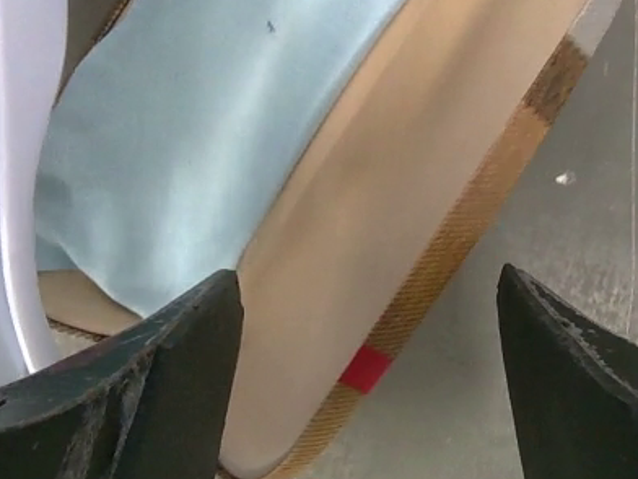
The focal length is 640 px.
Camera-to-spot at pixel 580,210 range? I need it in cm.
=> 17.7 cm
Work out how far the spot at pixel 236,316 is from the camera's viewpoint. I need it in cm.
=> 14.4 cm
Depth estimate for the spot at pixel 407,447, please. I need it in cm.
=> 18.9 cm
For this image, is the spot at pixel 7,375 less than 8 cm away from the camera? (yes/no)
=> no
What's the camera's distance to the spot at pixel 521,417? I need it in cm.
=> 12.8 cm
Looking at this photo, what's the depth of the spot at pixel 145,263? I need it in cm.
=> 18.0 cm
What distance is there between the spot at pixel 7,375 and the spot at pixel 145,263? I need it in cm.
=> 5.5 cm
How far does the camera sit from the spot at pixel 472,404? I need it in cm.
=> 18.5 cm
